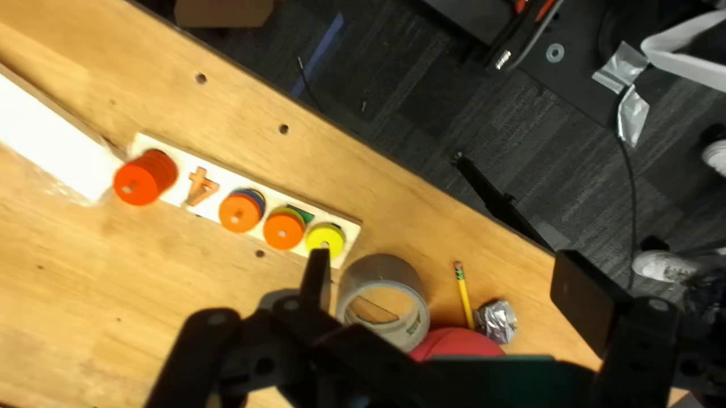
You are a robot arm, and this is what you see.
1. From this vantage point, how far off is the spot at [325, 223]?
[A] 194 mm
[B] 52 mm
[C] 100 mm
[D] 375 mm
[D] 375 mm
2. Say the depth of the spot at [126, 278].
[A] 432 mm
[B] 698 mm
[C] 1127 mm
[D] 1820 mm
[A] 432 mm
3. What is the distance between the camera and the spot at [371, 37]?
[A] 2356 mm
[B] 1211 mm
[B] 1211 mm
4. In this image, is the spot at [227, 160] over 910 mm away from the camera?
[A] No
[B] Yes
[A] No
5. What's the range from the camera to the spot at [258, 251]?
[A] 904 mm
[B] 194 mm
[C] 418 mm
[C] 418 mm
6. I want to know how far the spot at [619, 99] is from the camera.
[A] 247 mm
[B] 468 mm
[B] 468 mm
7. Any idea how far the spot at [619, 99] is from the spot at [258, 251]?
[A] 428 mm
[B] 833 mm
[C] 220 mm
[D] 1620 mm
[A] 428 mm
